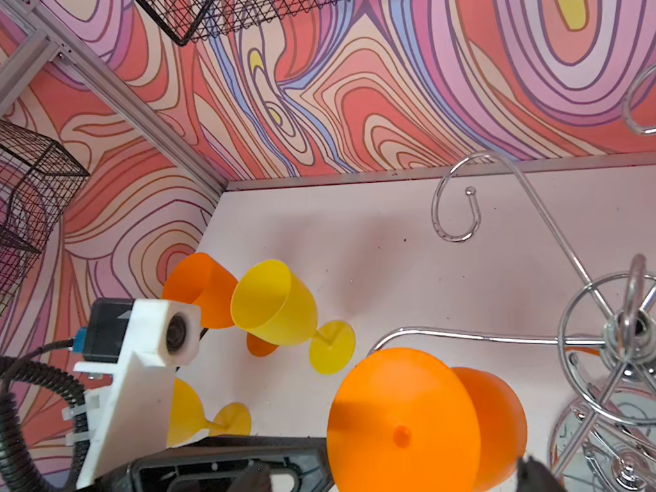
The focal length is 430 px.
<question>Is the spot at [232, 169] farther from the camera than the spot at [413, 474]? True or false?</question>
<answer>True</answer>
<question>Which lies at a shorter distance from the camera: the spot at [277, 374] or the spot at [422, 4]?</question>
<answer>The spot at [422, 4]</answer>
<question>The spot at [226, 149] is how far from the camera?</question>
<answer>Roughly 90.2cm</answer>
<question>how far apart the spot at [502, 290] and the spot at [501, 59]</question>
<answer>Roughly 27.6cm</answer>
<question>What's the range from the camera to the spot at [501, 59]?</question>
<answer>Roughly 51.5cm</answer>
<question>Kindly provide the distance between the spot at [413, 474] and the spot at [422, 4].</question>
<answer>Roughly 48.6cm</answer>
<question>Say the depth of the spot at [502, 290].</question>
<answer>Roughly 53.1cm</answer>
<question>How far would I have to move to get from the spot at [277, 374] to the spot at [226, 149] in a straight line?</question>
<answer>Roughly 45.4cm</answer>
